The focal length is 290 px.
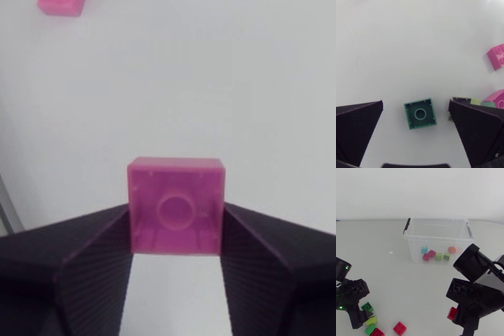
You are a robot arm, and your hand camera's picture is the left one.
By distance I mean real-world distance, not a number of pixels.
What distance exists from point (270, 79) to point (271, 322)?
17.3 cm

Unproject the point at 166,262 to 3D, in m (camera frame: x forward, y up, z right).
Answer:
(0.200, -0.067, -0.002)

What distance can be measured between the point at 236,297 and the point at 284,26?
189mm

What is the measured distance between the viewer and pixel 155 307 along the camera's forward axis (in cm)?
20.2

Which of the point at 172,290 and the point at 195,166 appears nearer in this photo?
the point at 195,166

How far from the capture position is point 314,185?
0.19m

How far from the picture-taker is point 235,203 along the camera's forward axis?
0.19m

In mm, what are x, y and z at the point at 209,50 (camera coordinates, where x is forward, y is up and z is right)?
(190, 81, 29)

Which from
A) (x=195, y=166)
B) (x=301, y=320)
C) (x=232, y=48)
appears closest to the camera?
(x=301, y=320)

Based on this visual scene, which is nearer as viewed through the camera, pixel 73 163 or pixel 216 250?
pixel 216 250

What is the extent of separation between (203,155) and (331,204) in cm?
10.2

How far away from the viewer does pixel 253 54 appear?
18.7 centimetres

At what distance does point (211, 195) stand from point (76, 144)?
0.446 feet

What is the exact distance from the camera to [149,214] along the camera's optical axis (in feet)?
0.31

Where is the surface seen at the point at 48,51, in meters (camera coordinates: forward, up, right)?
(0.199, 0.087, -0.094)

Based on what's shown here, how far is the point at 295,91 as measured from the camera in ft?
0.61

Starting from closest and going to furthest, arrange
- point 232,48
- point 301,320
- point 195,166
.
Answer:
point 301,320 < point 195,166 < point 232,48

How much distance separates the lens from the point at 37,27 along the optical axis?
19.9 centimetres

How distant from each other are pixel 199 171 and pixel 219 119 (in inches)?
4.28

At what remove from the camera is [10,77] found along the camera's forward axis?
20.3 cm

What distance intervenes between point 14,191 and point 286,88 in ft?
0.71

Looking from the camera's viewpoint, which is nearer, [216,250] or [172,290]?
[216,250]

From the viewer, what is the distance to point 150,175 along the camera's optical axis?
9.2 centimetres
